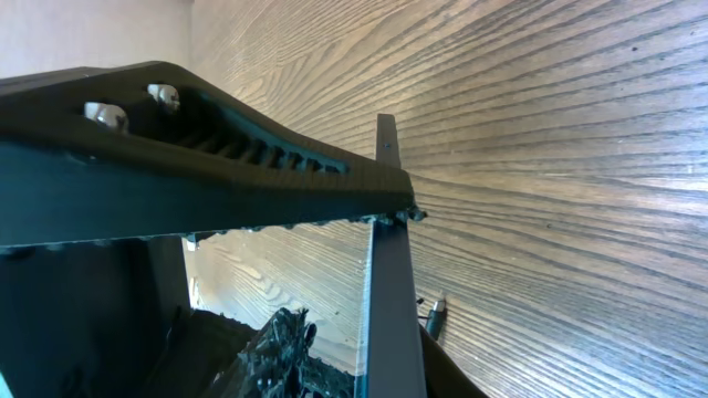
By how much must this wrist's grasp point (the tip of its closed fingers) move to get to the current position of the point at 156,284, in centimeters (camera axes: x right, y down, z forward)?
(-6.4, -0.6, 2.3)

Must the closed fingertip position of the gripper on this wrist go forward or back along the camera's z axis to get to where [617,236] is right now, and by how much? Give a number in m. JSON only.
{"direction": "forward", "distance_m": 0.069}

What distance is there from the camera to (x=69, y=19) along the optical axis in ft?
2.352

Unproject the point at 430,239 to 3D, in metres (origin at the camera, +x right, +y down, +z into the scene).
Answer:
(0.057, 0.030, 0.255)

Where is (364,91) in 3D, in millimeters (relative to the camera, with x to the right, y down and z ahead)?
(12, -91, 309)

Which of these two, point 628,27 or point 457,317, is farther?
point 457,317

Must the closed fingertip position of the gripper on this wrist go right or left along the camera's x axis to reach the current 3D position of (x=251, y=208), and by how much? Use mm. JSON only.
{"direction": "left", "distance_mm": 18}

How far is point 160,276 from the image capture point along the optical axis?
0.391 feet

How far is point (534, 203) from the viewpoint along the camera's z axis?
0.637 ft

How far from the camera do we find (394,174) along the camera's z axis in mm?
80

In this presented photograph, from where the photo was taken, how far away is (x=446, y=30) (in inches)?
9.29

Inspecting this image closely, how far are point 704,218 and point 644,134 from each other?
40 millimetres

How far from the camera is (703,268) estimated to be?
14.1cm

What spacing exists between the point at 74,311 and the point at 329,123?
294mm

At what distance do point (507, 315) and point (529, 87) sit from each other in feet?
0.426

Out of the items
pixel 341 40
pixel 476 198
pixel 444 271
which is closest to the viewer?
pixel 476 198

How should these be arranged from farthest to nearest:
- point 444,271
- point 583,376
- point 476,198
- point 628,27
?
point 444,271 → point 476,198 → point 583,376 → point 628,27

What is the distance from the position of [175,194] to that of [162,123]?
0.030 metres

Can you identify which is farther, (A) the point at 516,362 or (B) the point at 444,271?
(B) the point at 444,271

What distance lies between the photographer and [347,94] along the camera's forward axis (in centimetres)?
32.9

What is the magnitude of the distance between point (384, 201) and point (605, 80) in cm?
15.1

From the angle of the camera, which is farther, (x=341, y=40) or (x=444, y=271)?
(x=341, y=40)

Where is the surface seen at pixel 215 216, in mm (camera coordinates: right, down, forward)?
(-25, 3, 65)

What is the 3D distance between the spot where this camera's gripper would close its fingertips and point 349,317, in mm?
262

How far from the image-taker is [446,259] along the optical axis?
24.5 cm

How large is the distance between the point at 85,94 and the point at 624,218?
0.199 meters

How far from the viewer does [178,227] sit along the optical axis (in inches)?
2.52
